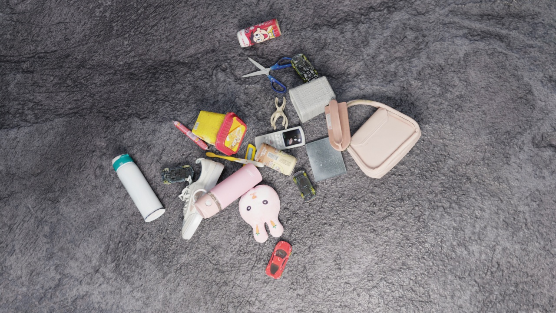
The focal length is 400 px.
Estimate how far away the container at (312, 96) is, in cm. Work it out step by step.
Edge pixels: (294, 107), (332, 89)
Actual size ≈ 12.4 cm
Size in pixels = sqrt((332 - 294)^2 + (107 - 89)^2) = 42 px
Distance from the camera = focal length * actual size / size in pixels = 400 * 12.4 / 42 = 118.1 cm
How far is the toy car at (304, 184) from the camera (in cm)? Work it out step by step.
Edge pixels: (297, 171), (311, 200)
Actual size ≈ 9.2 cm
Size in pixels = sqrt((311 - 297)^2 + (200 - 171)^2) = 32 px
Distance from the camera = focal length * actual size / size in pixels = 400 * 9.2 / 32 = 115.0 cm
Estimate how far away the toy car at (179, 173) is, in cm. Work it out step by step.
Edge pixels: (161, 175), (194, 174)
Actual size ≈ 10.0 cm
Size in pixels = sqrt((194 - 161)^2 + (175 - 174)^2) = 33 px
Distance from the camera = focal length * actual size / size in pixels = 400 * 10.0 / 33 = 121.2 cm
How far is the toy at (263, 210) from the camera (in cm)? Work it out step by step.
Edge pixels: (261, 184), (261, 243)
Actual size ≈ 16.9 cm
Size in pixels = 243 - 184 = 59 px
Distance from the camera = focal length * actual size / size in pixels = 400 * 16.9 / 59 = 114.6 cm
